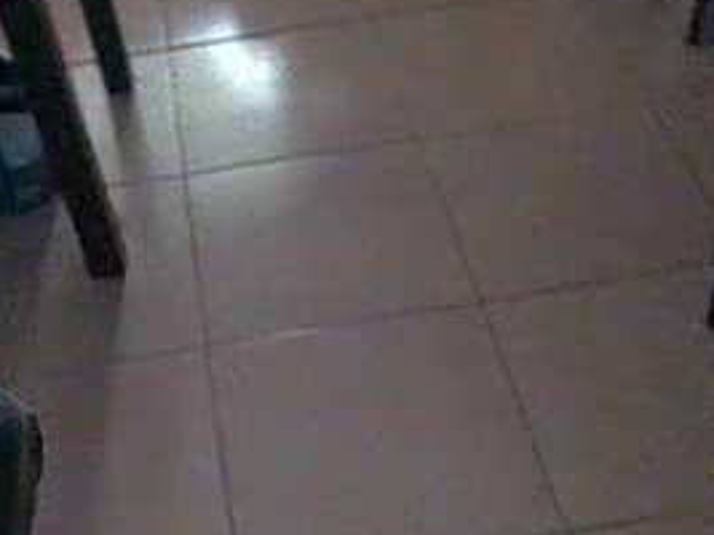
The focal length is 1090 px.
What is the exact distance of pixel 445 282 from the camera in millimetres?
1111

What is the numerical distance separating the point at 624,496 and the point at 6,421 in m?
0.89

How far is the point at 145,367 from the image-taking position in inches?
41.22

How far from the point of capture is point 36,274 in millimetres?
1151

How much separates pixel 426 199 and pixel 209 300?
27.0cm

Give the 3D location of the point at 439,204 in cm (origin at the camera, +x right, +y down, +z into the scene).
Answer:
(8.8, -6.6, 120.0)

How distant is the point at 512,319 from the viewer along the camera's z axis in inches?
42.11

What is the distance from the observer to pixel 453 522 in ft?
2.98

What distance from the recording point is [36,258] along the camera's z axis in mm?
1169

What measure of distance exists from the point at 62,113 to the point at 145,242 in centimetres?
21.9

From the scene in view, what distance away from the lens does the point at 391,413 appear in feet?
3.26

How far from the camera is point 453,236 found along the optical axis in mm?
1160

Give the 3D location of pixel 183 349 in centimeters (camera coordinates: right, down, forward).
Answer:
(-17.3, 8.1, 106.2)

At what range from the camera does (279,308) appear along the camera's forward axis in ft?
3.60

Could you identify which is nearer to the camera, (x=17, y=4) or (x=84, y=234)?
(x=17, y=4)

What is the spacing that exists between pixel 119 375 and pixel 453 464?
336 mm

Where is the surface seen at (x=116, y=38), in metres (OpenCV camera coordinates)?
(-0.299, -0.281, 1.353)

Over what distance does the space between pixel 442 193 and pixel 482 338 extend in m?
0.22

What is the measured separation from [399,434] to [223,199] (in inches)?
15.17
